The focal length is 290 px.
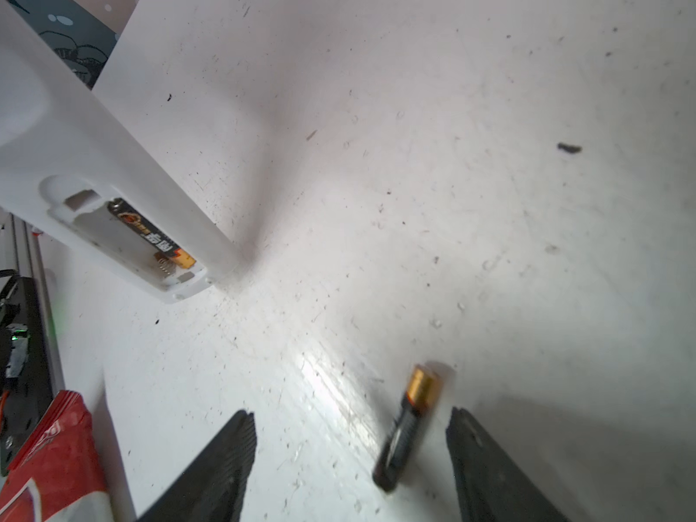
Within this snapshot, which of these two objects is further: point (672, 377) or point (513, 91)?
point (513, 91)

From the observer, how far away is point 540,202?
0.353ft

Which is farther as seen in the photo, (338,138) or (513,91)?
(338,138)

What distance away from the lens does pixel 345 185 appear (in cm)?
15.3

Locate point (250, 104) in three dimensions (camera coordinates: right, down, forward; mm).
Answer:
(-71, -106, 212)

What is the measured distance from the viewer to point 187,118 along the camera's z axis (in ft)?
0.836

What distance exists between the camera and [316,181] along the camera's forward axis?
0.163 meters

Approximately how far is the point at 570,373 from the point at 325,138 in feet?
0.491

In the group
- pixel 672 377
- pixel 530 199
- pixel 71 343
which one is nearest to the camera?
pixel 672 377

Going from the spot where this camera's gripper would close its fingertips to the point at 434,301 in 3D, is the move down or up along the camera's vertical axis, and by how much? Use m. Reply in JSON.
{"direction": "up", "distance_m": 0.034}

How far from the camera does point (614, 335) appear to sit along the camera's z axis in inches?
3.56

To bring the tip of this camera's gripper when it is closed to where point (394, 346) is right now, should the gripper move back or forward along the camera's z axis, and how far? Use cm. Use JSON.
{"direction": "forward", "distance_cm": 2.9}

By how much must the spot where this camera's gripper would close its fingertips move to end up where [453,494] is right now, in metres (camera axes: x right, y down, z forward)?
(0.037, 0.028, 0.008)

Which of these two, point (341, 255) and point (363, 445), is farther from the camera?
point (341, 255)

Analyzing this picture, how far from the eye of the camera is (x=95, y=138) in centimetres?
10.0

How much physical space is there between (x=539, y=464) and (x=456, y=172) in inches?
4.04

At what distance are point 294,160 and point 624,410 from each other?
0.175 m

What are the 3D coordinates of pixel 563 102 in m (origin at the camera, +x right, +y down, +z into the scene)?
(0.083, -0.057, 0.111)

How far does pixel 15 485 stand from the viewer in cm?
19.0

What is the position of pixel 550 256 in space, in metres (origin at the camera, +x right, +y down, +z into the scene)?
(0.072, -0.001, 0.103)

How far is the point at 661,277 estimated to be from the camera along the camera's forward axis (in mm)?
88

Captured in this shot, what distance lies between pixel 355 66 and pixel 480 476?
0.185 m

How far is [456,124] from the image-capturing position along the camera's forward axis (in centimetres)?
13.0

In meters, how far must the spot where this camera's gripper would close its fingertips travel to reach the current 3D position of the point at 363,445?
0.036

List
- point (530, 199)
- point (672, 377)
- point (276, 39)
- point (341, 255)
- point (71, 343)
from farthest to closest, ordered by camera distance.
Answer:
point (71, 343), point (276, 39), point (341, 255), point (530, 199), point (672, 377)

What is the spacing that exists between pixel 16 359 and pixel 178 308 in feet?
0.735

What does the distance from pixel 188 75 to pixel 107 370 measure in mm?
248
